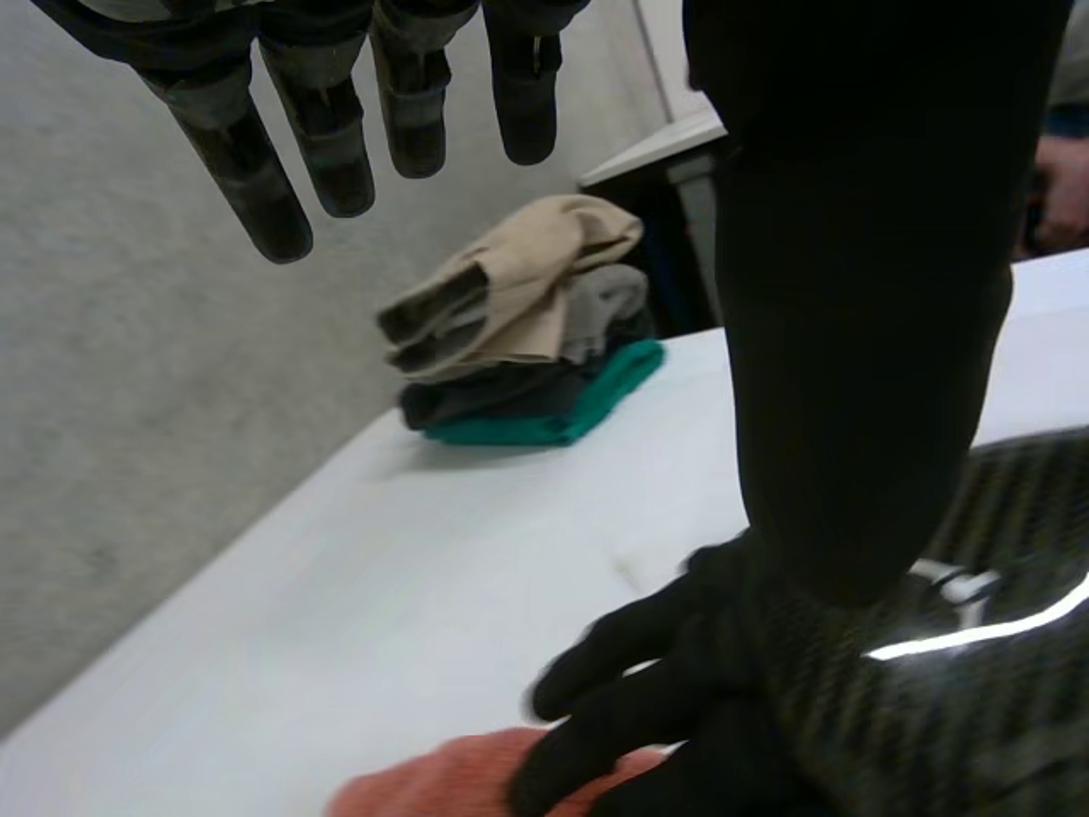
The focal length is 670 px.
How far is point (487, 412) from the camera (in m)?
0.65
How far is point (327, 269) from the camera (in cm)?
93.1
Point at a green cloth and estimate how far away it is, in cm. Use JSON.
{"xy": [637, 361], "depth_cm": 69.5}
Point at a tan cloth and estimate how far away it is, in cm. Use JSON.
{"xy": [494, 305], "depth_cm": 54.3}
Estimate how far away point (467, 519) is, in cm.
56.5
